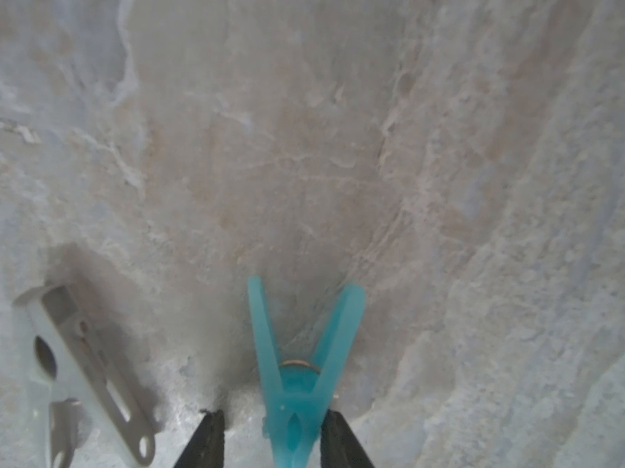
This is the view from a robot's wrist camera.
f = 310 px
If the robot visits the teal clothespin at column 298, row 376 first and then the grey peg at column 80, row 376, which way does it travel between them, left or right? left
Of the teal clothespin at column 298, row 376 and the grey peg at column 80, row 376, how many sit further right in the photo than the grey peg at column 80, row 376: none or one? one
